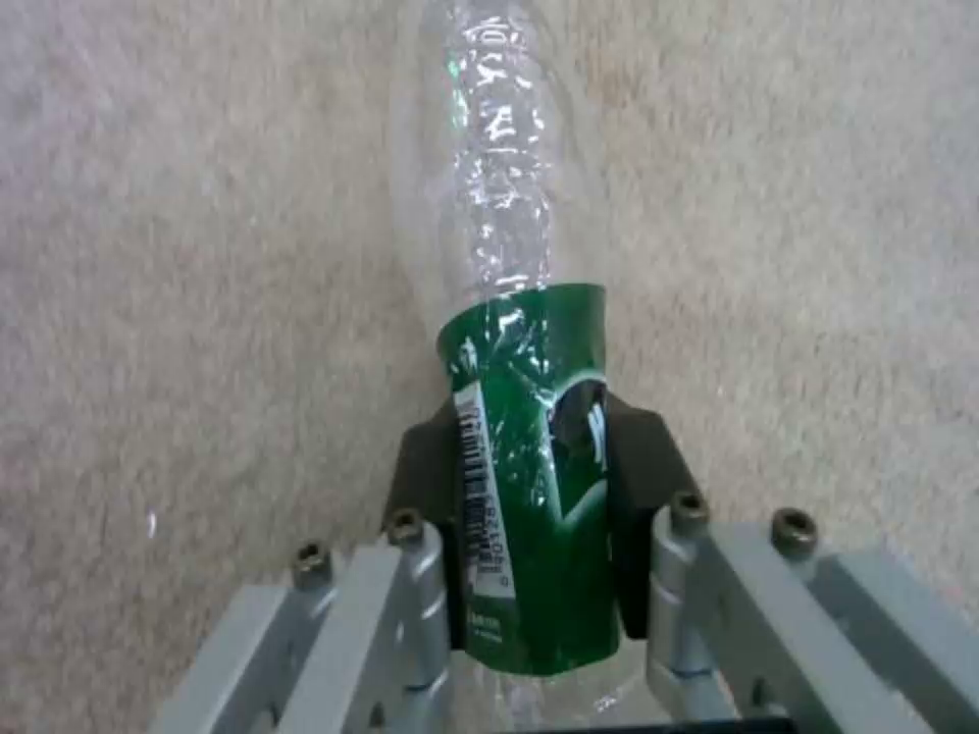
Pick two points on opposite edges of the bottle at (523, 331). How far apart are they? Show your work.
Physical size ≈ 3.8 cm
Edge pixels: (435, 342), (603, 322)
Size in pixels = √((603 − 435)² + (342 − 322)²) = 169 px
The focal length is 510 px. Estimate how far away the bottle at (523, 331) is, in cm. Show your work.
Distance = focal length × physical size / size in pixels = 510 × 3.8 / 169 = 11.5 cm
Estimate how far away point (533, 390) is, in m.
0.104
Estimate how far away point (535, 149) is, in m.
0.115
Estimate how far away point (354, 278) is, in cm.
14.8
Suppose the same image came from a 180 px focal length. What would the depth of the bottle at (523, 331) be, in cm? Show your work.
Distance = focal length × physical size / size in pixels = 180 × 3.8 / 169 = 4.0 cm
